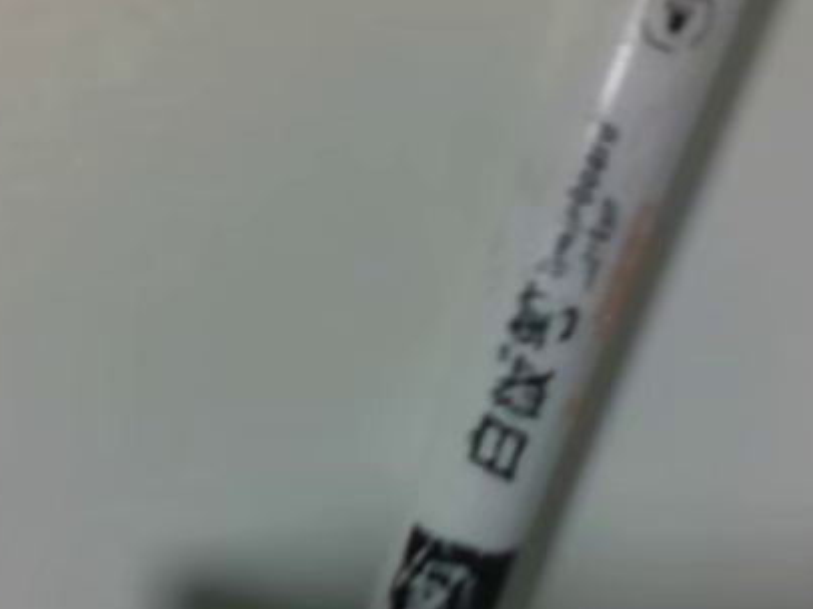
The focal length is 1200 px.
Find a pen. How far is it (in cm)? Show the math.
Position in the image: (579, 235)
Edge pixels: (446, 401), (561, 447)
Span in the image = √((561 − 446)² + (447 − 401)²) = 124 px
Physical span ≈ 1.4 cm
Depth = focal length × physical span / span in the image = 1200 × 1.4 / 124 = 13.5 cm
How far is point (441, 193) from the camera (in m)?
0.134
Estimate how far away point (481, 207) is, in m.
0.134
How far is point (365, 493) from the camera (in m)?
0.148
